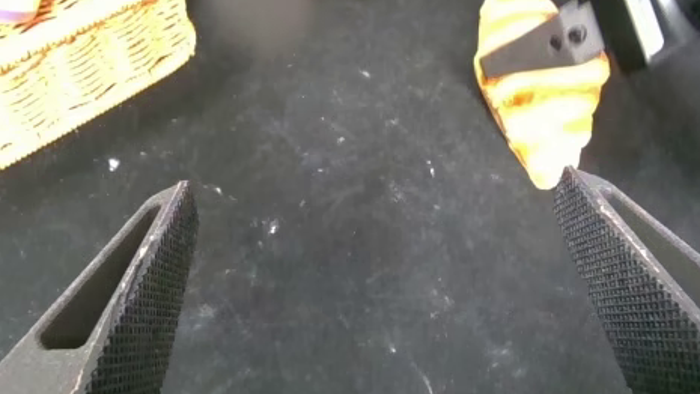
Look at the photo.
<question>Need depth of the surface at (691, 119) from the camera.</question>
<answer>around 13.9 inches</answer>
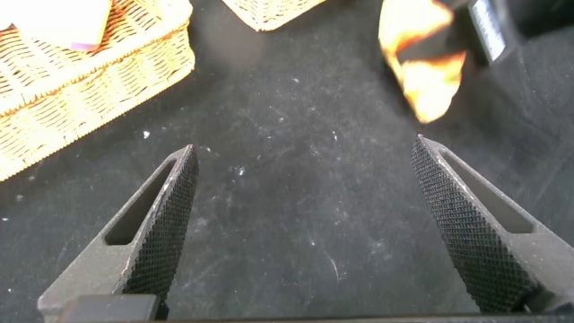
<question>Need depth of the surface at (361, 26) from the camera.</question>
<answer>around 14.0 inches</answer>
